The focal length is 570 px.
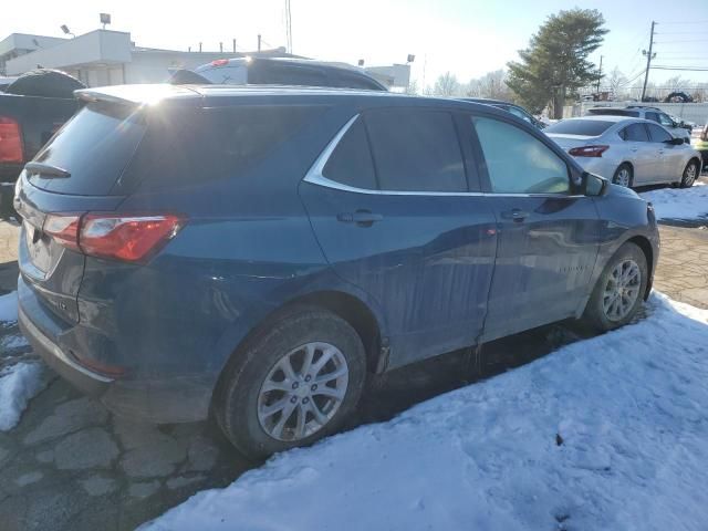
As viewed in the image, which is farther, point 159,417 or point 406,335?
point 406,335

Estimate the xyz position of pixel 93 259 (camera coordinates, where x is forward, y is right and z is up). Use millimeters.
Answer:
(2252, -1034, 24)

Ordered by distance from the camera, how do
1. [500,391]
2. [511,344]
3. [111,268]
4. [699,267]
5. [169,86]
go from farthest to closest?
[699,267]
[511,344]
[500,391]
[169,86]
[111,268]

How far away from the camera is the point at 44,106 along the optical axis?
5.59m

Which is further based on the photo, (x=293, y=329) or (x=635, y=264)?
(x=635, y=264)

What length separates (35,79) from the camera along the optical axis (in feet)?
20.0

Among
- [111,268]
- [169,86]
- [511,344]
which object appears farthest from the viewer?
[511,344]

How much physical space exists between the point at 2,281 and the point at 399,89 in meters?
35.8

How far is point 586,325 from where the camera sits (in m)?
4.51

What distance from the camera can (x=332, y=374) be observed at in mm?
2848

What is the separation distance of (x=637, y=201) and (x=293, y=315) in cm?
322

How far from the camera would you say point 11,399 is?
122 inches

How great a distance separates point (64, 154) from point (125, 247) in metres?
0.86

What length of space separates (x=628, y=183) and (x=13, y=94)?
1028cm

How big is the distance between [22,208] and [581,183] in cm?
346

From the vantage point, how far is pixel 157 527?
2.29 m

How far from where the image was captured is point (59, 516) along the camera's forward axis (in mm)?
2377

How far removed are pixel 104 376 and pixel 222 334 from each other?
1.66 ft

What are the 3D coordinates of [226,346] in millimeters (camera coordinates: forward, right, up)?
(2410, -543, -345)

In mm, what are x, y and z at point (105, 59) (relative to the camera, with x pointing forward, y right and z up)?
(26641, -11665, 9690)

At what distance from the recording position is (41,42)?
49094 millimetres

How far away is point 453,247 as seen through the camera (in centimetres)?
312

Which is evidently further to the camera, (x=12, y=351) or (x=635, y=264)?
(x=635, y=264)
